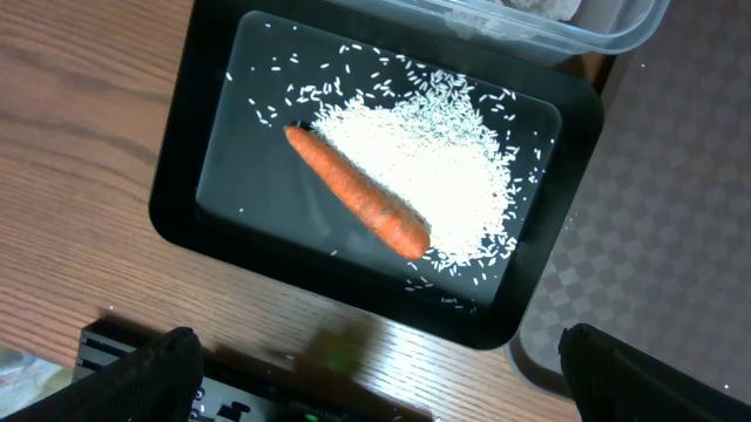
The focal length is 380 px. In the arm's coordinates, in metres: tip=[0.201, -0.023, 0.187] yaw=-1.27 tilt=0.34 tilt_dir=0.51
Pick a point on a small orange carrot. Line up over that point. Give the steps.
Small orange carrot: pixel (384, 216)
Spot straight below the gripper: (395, 229)
Offset right in the picture ≈ -0.008 m
Offset up in the picture ≈ 0.009 m
Picture right, in the arm's axes = (cos(yaw), sin(yaw)) = (cos(-1.27), sin(-1.27)) = (0.296, -0.955)
Picture up, in the arm's axes = (-sin(yaw), cos(yaw)) = (0.955, 0.296)
Move = offset right * picture right + offset up * picture up = -0.008 * (0.296, -0.955) + 0.009 * (0.955, 0.296) = (0.006, 0.010) m
New position = tip + move = (0.201, -0.023) + (0.006, 0.010) = (0.207, -0.013) m
Distance to move = sqrt(0.006^2 + 0.010^2) = 0.012 m
Lined up before moving (within 0.02 m)? 0.012 < 0.02, so yes
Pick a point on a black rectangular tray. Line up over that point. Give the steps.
Black rectangular tray: pixel (220, 145)
Spot straight below the gripper: (395, 229)
Offset right in the picture ≈ -0.138 m
Offset up in the picture ≈ 0.058 m
Picture right, in the arm's axes = (cos(yaw), sin(yaw)) = (cos(-1.27), sin(-1.27)) = (0.296, -0.955)
Picture up, in the arm's axes = (-sin(yaw), cos(yaw)) = (0.955, 0.296)
Move = offset right * picture right + offset up * picture up = -0.138 * (0.296, -0.955) + 0.058 * (0.955, 0.296) = (0.015, 0.149) m
New position = tip + move = (0.201, -0.023) + (0.015, 0.149) = (0.216, 0.126) m
Distance to move = sqrt(0.015^2 + 0.149^2) = 0.150 m
Lined up before moving (within 0.02 m)? 0.150 >= 0.02, so no
